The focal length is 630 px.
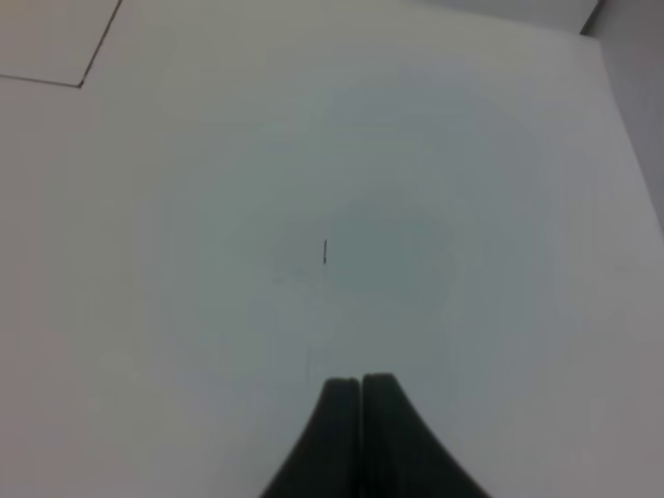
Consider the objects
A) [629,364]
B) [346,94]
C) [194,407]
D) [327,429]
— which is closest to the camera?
[327,429]

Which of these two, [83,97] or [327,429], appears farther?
[83,97]

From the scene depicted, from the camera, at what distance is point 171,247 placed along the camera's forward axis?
430 mm

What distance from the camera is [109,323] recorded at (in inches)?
15.20

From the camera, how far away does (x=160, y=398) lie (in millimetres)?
363

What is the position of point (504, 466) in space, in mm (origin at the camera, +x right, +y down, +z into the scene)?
(101, 129, 379)

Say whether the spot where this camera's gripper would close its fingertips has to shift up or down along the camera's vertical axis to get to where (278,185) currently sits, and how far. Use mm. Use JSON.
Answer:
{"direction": "up", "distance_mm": 79}

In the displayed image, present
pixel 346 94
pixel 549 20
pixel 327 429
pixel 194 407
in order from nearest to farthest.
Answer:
pixel 327 429, pixel 194 407, pixel 346 94, pixel 549 20

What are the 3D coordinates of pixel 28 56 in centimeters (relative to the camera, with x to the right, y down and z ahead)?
(-24.8, -15.7, 51.7)

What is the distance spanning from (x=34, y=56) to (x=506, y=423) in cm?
45.6

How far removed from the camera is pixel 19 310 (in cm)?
37.9

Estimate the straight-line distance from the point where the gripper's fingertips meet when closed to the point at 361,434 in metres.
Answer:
0.03

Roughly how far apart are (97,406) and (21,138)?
22.1 cm

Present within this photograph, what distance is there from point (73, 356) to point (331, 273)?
0.565ft

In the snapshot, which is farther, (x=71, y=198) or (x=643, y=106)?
(x=643, y=106)

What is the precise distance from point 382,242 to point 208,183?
0.450 feet

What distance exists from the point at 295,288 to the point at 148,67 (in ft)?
0.81

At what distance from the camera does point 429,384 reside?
0.40 m

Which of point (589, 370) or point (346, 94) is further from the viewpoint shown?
point (346, 94)

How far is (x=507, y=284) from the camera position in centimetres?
46.8

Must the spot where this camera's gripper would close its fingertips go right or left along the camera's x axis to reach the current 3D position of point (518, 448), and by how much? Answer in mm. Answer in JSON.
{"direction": "right", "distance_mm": 109}

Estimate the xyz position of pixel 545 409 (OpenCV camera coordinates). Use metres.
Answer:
(0.135, 0.102, 0.409)

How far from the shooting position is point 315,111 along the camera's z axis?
54.6 cm

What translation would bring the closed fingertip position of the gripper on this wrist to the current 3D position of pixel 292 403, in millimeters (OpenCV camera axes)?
(-28, 61, 257)

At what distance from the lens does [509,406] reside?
0.41 meters

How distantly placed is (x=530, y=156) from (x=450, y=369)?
0.800 feet

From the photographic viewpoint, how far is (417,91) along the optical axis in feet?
1.94
